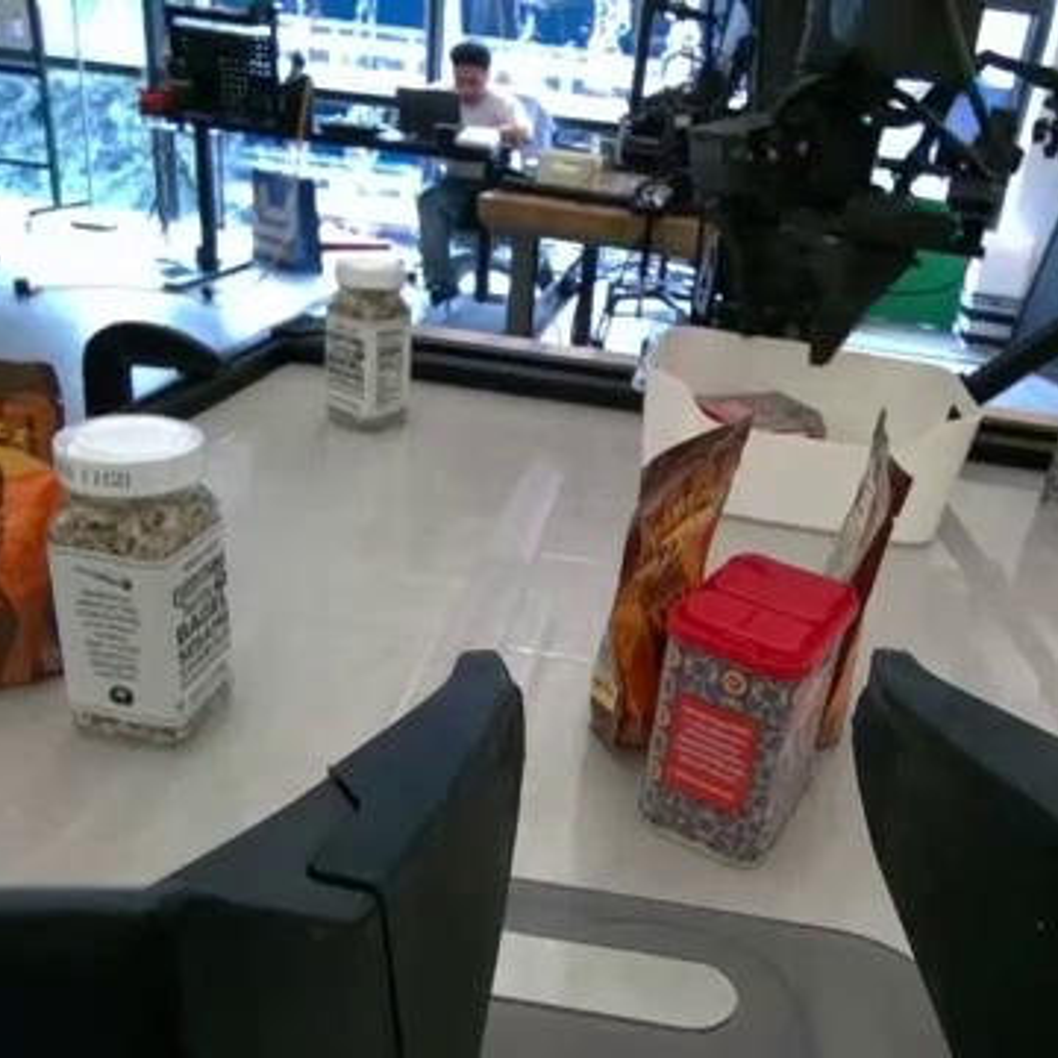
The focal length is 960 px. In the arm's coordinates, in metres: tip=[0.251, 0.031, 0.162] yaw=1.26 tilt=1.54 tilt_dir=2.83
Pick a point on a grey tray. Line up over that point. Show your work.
Grey tray: at (618, 985)
Going straight down, the gripper lands: below the image
Gap right in the image ≈ 0.014 m
Gap up in the image ≈ 0.117 m
Image right, in the arm's axes = (cos(yaw), sin(yaw)) = (cos(1.26), sin(1.26)) = (0.306, 0.952)
Image up, in the arm's axes = (-sin(yaw), cos(yaw)) = (-0.952, 0.306)
Move = gap right × image right + gap up × image up = 0.014 × (0.306, 0.952) + 0.117 × (-0.952, 0.306) = (-0.107, 0.049) m
New position = tip + move = (0.251, 0.031) + (-0.107, 0.049) = (0.144, 0.080) m
Length of the move = √((-0.107)² + 0.049²) = 0.118 m
Lined up to begin with (within 0.02 m)? 0.118 ≥ 0.02, so no
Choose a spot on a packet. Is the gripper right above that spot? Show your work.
Packet: at (677, 577)
Going straight down, the gripper lands: below the image
Gap right in the image ≈ 0.027 m
Gap up in the image ≈ 0.225 m
Image right, in the arm's axes = (cos(yaw), sin(yaw)) = (cos(1.26), sin(1.26)) = (0.306, 0.952)
Image up, in the arm's axes = (-sin(yaw), cos(yaw)) = (-0.952, 0.306)
Move = gap right × image right + gap up × image up = 0.027 × (0.306, 0.952) + 0.225 × (-0.952, 0.306) = (-0.206, 0.095) m
New position = tip + move = (0.251, 0.031) + (-0.206, 0.095) = (0.045, 0.126) m
Length of the move = √((-0.206)² + 0.095²) = 0.227 m
Lined up (within 0.02 m)? 0.227 ≥ 0.02, so no
